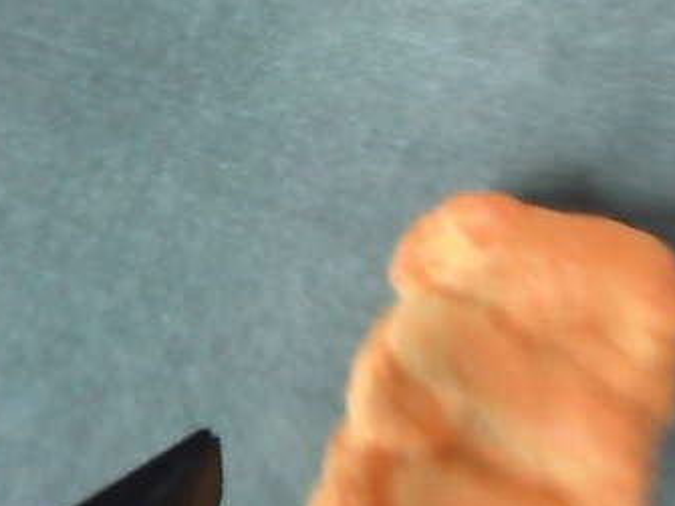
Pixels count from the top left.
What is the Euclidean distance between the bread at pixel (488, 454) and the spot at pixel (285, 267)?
Close to 0.073 meters.
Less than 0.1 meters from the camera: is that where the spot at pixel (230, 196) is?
no
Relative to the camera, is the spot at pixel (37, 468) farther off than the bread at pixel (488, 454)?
yes
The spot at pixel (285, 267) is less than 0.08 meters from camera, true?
no
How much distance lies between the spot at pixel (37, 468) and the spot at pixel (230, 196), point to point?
About 0.073 meters apart.
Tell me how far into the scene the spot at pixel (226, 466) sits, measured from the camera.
Approximately 0.201 meters.
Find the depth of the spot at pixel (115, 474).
About 0.209 meters.
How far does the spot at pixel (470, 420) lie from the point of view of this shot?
It's 0.152 meters away.
